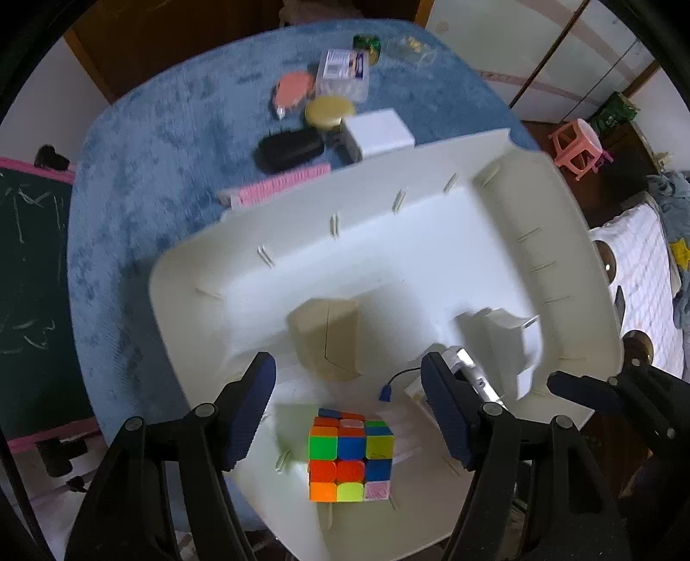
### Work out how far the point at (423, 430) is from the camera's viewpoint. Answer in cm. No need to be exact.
20 centimeters

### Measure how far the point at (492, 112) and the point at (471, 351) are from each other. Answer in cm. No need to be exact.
32 centimeters

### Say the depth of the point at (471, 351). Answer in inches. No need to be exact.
8 inches

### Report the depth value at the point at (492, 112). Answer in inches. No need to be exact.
10 inches

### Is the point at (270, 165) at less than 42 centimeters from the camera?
Yep

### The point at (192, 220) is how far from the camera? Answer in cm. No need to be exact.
21 centimeters

